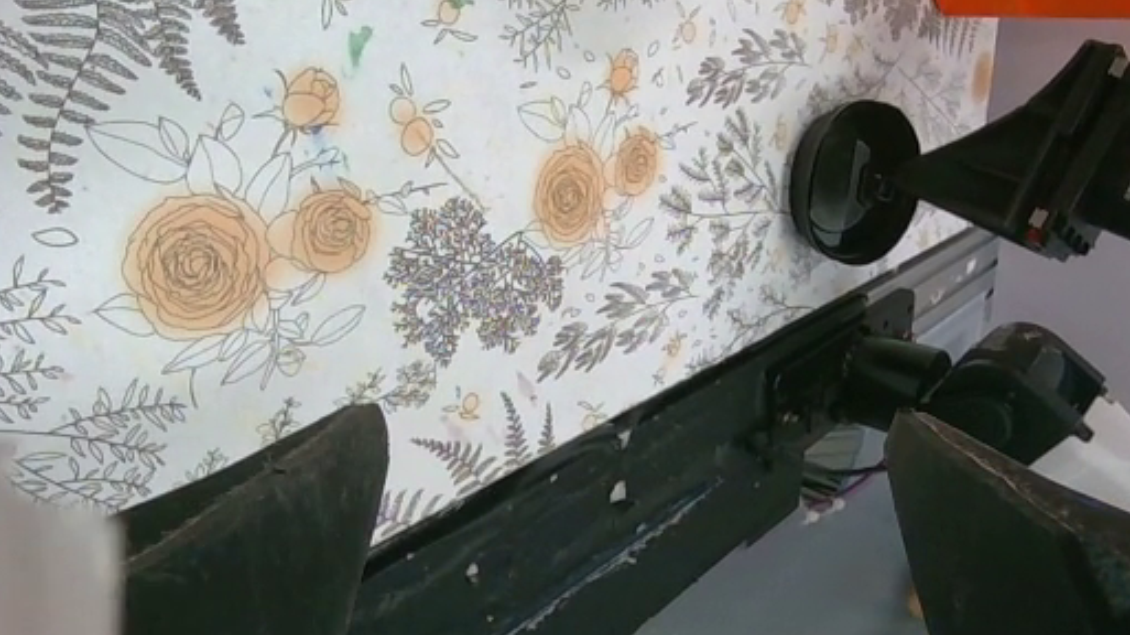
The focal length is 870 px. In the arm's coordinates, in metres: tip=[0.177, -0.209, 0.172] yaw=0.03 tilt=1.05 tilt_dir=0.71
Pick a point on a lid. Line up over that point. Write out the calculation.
Lid: pixel (851, 212)
Going straight down, the gripper lands at: (194, 289)
Error right in the image ≈ 0.363 m
Error up in the image ≈ -0.025 m, after correcting for the viewing angle (in raw pixels, the point is above the landing spot)
Image right, in the arm's axes = (cos(yaw), sin(yaw)) = (cos(0.03), sin(0.03)) = (1.000, 0.030)
Image up, in the arm's axes = (-sin(yaw), cos(yaw)) = (-0.030, 1.000)
Move = error right * image right + error up * image up = 0.363 * (1.000, 0.030) + (-0.025) * (-0.030, 1.000) = (0.364, -0.014) m
New position = tip + move = (0.177, -0.209) + (0.364, -0.014) = (0.541, -0.223) m
Length of the move = sqrt(0.364^2 + (-0.014)^2) = 0.364 m
Already lined up (within 0.02 m)? 0.364 >= 0.02, so no
